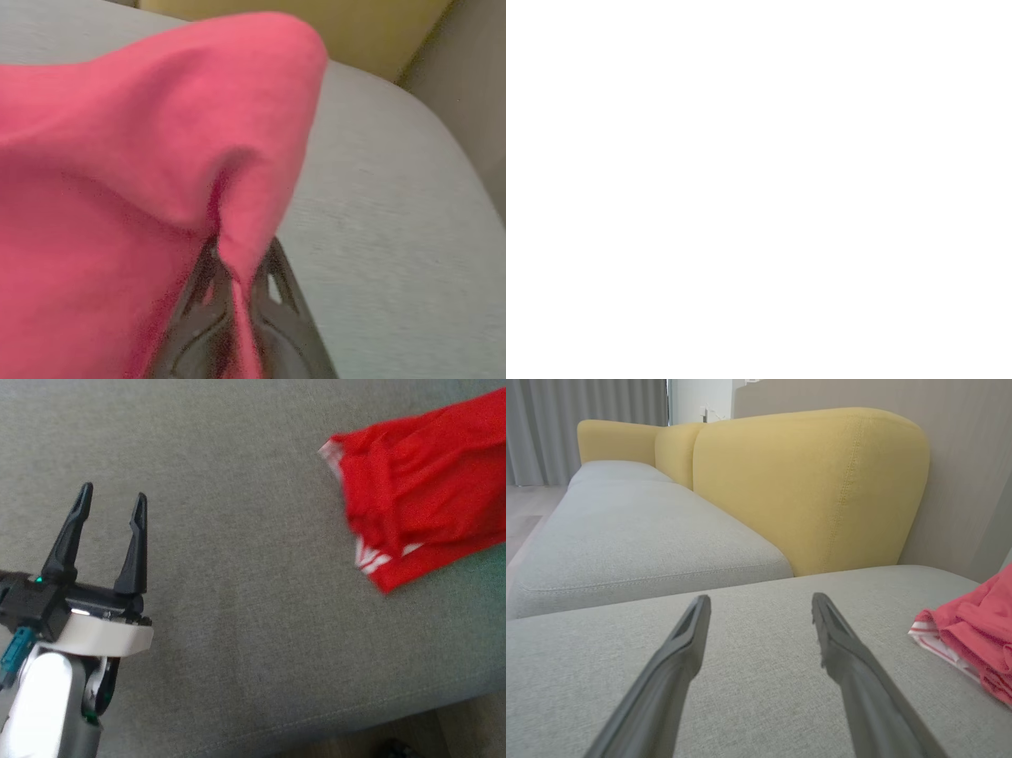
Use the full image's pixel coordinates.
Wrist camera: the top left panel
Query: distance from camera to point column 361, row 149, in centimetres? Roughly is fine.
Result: Around 34 cm
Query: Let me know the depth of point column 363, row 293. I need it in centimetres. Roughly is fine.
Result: Around 24 cm
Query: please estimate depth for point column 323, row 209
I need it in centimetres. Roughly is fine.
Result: Around 27 cm
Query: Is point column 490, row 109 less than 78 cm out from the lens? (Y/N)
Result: Y
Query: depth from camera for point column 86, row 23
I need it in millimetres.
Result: Around 329 mm
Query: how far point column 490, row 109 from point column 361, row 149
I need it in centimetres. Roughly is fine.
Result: Around 17 cm
